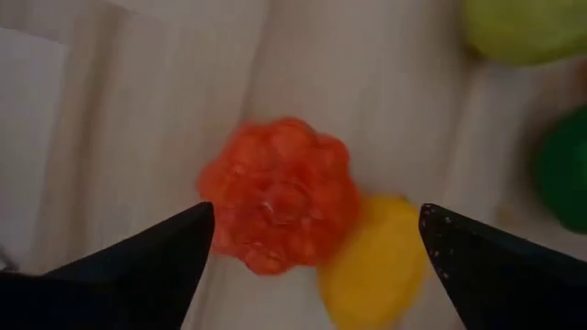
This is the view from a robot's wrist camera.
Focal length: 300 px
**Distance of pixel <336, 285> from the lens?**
roughly 6.1 in

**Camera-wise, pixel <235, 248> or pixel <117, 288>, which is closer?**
pixel <117, 288>

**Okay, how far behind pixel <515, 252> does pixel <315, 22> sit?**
roughly 4.0 in

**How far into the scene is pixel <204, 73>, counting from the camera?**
roughly 6.5 in

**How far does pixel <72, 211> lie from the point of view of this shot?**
roughly 6.3 in

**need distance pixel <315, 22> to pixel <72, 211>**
roughly 6.8 in

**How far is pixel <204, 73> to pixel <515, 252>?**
roughly 6.2 in

